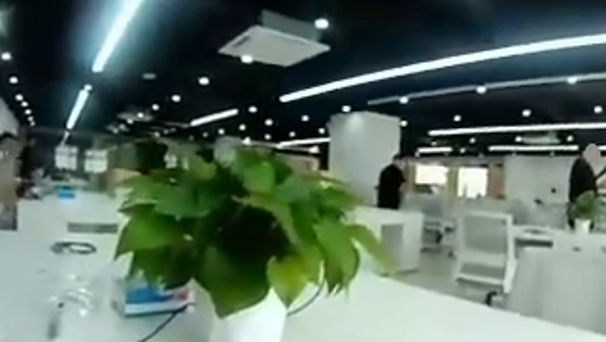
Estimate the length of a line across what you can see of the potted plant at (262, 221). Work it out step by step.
True span ≈ 25.8 cm
Opposite edges: (174, 288), (324, 176)
Span in the image = √((324 − 174)² + (288 − 176)²) = 187 px
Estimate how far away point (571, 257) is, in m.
0.744
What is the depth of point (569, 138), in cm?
438.1
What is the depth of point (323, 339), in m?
0.679
